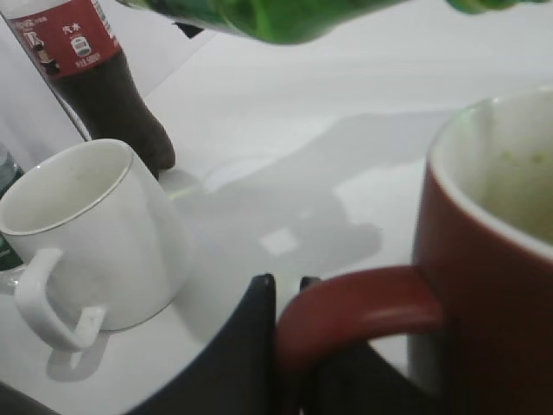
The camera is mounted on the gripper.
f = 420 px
1. Given 100 mm, is the white mug at (86, 233) nearer the camera than that? Yes or no?
No
2. Determine the additional camera distance of pixel (86, 222) over pixel (460, 366). (Unit: millimeters) Reply in plain English.
Something like 152 mm.
3. please estimate depth for the dark cola bottle at (95, 78)
(Unit: millimeters) Reply in plain English.
Roughly 327 mm.
4. For this image, is the camera closer to pixel (28, 251) or not, when compared with pixel (297, 207)? Yes or no?
Yes
5. Hey, which is nearer the camera, pixel (244, 188) or pixel (75, 284)? Reply in plain English.
It's pixel (75, 284).
